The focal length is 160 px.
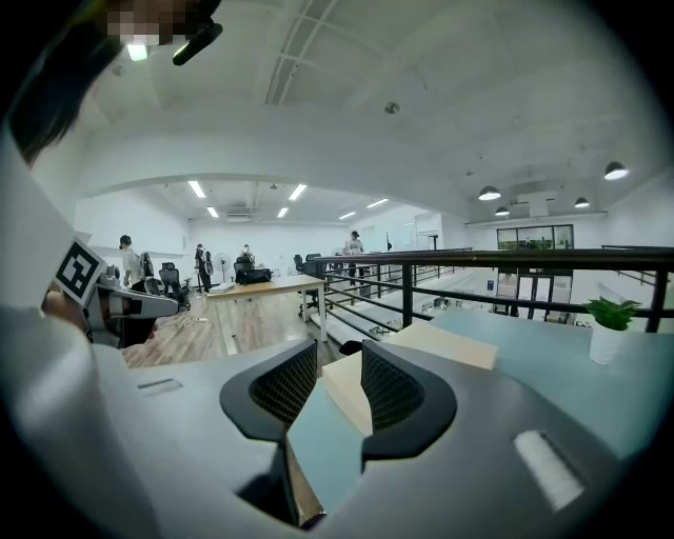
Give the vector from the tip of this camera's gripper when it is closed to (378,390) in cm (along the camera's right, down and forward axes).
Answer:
(3.3, 2.5, -2.6)

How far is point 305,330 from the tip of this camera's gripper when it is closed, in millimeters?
2129

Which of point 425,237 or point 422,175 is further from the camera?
point 425,237

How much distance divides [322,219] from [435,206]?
4.14m

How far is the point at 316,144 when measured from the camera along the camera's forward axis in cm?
197.1

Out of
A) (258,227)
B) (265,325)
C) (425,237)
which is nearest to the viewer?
(265,325)

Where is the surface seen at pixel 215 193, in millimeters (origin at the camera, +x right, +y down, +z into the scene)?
(-3608, -2079, 3785)

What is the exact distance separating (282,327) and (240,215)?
4889 millimetres

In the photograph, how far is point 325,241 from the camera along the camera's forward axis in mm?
6475

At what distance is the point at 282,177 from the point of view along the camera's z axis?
1900mm

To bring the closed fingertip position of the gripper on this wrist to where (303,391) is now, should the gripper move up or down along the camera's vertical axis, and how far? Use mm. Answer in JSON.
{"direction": "down", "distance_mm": 30}

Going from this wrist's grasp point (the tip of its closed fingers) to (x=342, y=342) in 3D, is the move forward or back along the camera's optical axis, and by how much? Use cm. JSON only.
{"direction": "forward", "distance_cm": 147.1}

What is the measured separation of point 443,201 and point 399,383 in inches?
192.92

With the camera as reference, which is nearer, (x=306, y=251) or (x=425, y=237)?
(x=425, y=237)

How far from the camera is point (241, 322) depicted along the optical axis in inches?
87.95

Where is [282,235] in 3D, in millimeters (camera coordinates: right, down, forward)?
(-2145, -1104, 6014)

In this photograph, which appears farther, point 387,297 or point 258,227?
point 258,227

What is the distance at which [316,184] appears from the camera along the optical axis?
2152 mm

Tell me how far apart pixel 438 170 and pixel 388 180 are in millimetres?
1874

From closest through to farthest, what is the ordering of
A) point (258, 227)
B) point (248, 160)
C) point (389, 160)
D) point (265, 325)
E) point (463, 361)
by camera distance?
point (463, 361) → point (248, 160) → point (265, 325) → point (389, 160) → point (258, 227)

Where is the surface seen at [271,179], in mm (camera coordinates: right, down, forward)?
(-889, -1131, 1902)

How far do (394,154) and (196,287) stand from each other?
6.89 meters

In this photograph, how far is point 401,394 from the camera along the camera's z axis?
63mm

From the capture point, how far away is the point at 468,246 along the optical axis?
189.88 inches

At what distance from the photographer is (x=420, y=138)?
7.870 ft

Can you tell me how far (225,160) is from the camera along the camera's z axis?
149.1 centimetres

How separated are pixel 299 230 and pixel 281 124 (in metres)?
4.68
